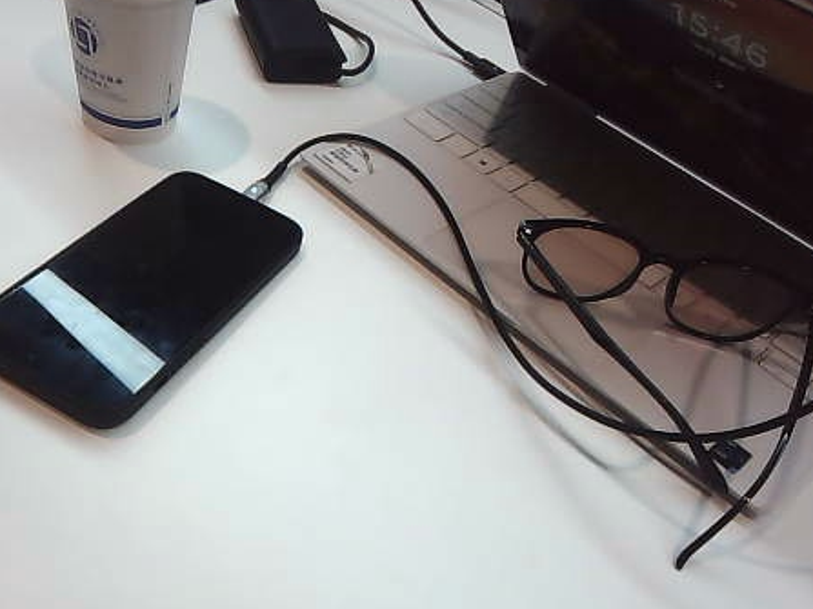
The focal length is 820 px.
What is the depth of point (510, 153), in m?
0.500
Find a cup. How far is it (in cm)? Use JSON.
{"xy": [128, 17], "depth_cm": 40.0}
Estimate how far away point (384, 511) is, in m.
0.328
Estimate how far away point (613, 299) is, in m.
0.426
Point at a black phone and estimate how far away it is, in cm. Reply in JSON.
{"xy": [102, 322], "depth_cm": 35.7}
